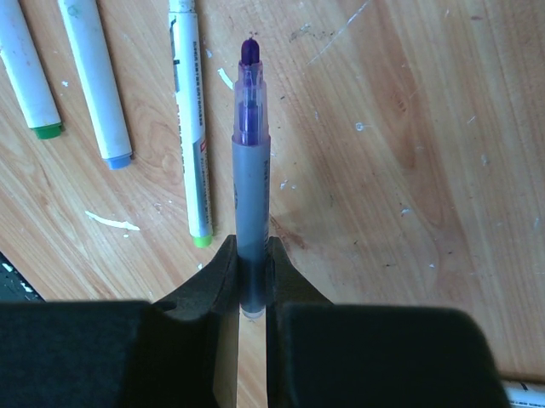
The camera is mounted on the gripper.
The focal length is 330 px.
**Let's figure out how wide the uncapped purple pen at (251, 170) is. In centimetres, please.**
about 1 centimetre

